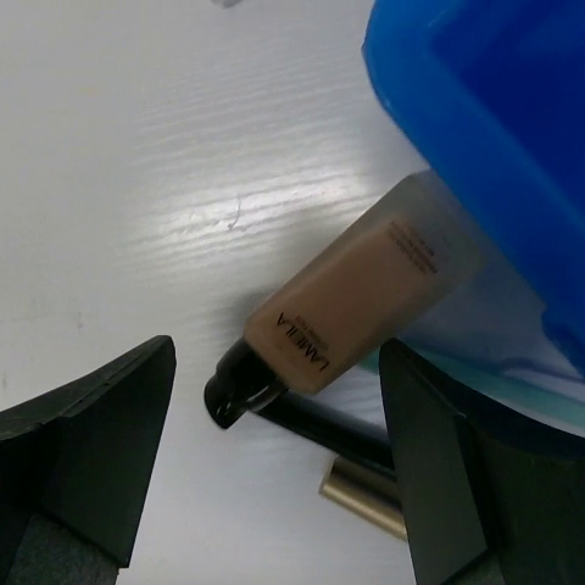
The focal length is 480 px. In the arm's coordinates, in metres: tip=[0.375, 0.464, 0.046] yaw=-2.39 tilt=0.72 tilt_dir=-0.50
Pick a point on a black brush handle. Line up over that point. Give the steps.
Black brush handle: pixel (333, 433)
Where the gripper would land: (274, 350)
Gap right in the picture ≈ 0.015 m
Gap up in the picture ≈ -0.037 m
Picture right, in the arm's axes = (cos(yaw), sin(yaw)) = (cos(-2.39), sin(-2.39)) = (-0.731, -0.683)
Picture up, in the arm's axes = (-sin(yaw), cos(yaw)) = (0.683, -0.731)
Move = gap right × picture right + gap up × picture up = 0.015 × (-0.731, -0.683) + (-0.037) × (0.683, -0.731) = (-0.036, 0.017) m
Target = tip + move = (0.375, 0.464) + (-0.036, 0.017) = (0.339, 0.481) m
Distance to move = √((-0.036)² + 0.017²) = 0.040 m
Lined up before the move (within 0.02 m)? 0.040 ≥ 0.02, so no
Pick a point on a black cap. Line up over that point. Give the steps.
Black cap: pixel (241, 380)
Where the gripper would land: (274, 350)
Gap right in the picture ≈ -0.012 m
Gap up in the picture ≈ -0.012 m
Picture right, in the arm's axes = (cos(yaw), sin(yaw)) = (cos(-2.39), sin(-2.39)) = (-0.731, -0.683)
Picture up, in the arm's axes = (-sin(yaw), cos(yaw)) = (0.683, -0.731)
Move = gap right × picture right + gap up × picture up = -0.012 × (-0.731, -0.683) + (-0.012) × (0.683, -0.731) = (0.001, 0.017) m
Target = tip + move = (0.375, 0.464) + (0.001, 0.017) = (0.376, 0.481) m
Distance to move = √(0.001² + 0.017²) = 0.017 m
Lined up before the move (within 0.02 m)? 0.017 < 0.02, so yes
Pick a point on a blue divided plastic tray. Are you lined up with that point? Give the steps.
Blue divided plastic tray: pixel (528, 159)
Where the gripper would land: (274, 350)
Gap right in the picture ≈ 0.057 m
Gap up in the picture ≈ 0.054 m
Picture right, in the arm's axes = (cos(yaw), sin(yaw)) = (cos(-2.39), sin(-2.39)) = (-0.731, -0.683)
Picture up, in the arm's axes = (-sin(yaw), cos(yaw)) = (0.683, -0.731)
Move = gap right × picture right + gap up × picture up = 0.057 × (-0.731, -0.683) + 0.054 × (0.683, -0.731) = (-0.005, -0.078) m
Target = tip + move = (0.375, 0.464) + (-0.005, -0.078) = (0.370, 0.386) m
Distance to move = √((-0.005)² + (-0.078)²) = 0.078 m
Lined up (within 0.02 m)? 0.078 ≥ 0.02, so no
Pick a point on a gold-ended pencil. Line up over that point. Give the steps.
Gold-ended pencil: pixel (362, 497)
Where the gripper would land: (274, 350)
Gap right in the picture ≈ 0.027 m
Gap up in the picture ≈ -0.059 m
Picture right, in the arm's axes = (cos(yaw), sin(yaw)) = (cos(-2.39), sin(-2.39)) = (-0.731, -0.683)
Picture up, in the arm's axes = (-sin(yaw), cos(yaw)) = (0.683, -0.731)
Move = gap right × picture right + gap up × picture up = 0.027 × (-0.731, -0.683) + (-0.059) × (0.683, -0.731) = (-0.060, 0.025) m
Target = tip + move = (0.375, 0.464) + (-0.060, 0.025) = (0.315, 0.489) m
Distance to move = √((-0.060)² + 0.025²) = 0.065 m
Lined up before the move (within 0.02 m)? 0.065 ≥ 0.02, so no
